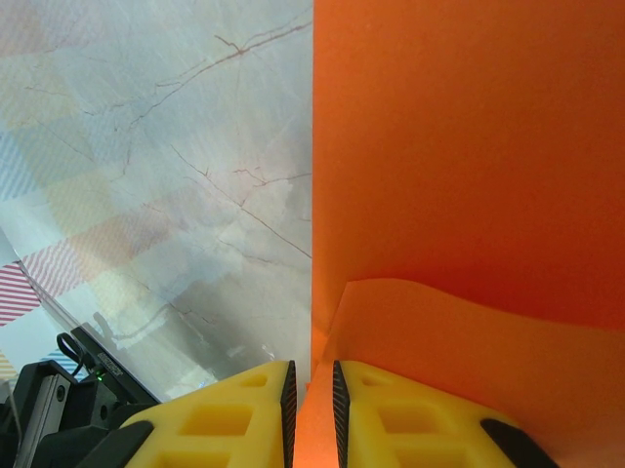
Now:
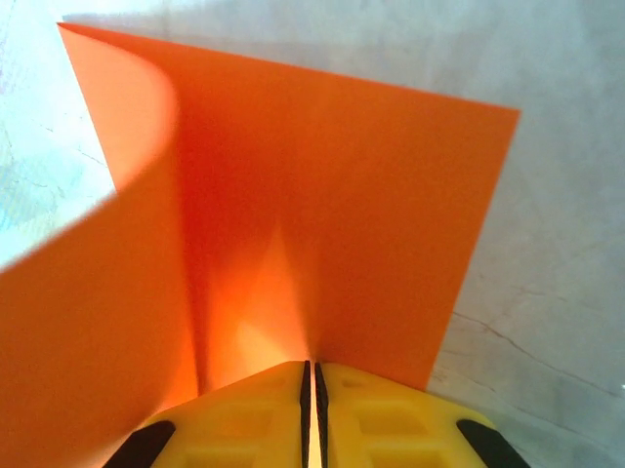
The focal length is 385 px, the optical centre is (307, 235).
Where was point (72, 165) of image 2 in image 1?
[219, 212]
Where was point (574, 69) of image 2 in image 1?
out of view
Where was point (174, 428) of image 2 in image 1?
on the gripper
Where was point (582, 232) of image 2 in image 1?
out of view
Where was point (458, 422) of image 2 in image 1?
on the gripper
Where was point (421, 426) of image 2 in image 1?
on the gripper
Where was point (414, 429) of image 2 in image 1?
on the gripper
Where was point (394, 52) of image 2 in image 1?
out of view
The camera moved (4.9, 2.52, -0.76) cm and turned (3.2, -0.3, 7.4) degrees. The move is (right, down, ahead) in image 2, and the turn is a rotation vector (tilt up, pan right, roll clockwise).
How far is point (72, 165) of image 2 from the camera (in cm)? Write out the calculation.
Same point in image 1: (219, 212)
Lens distortion: small
Corrected for the turn = (219, 212) rotated by (-3.2, 0.3, -7.4) degrees = (220, 245)
Shift in x = 220 − 72 = 148 px
Pixels from centre = 220 − 307 = -87 px
Depth = (focal length × move right − pixels from centre × move ahead) / shift = (385 × 4.9 − (-87) × (-0.76)) / 148 = (1886.5 − 66.12) / 148 = 1820.38 / 148 = 12.3 cm
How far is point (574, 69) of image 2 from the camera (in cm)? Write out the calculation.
Same point in image 1: out of view, so can't triangulate
Depth ≈ 3.6 cm
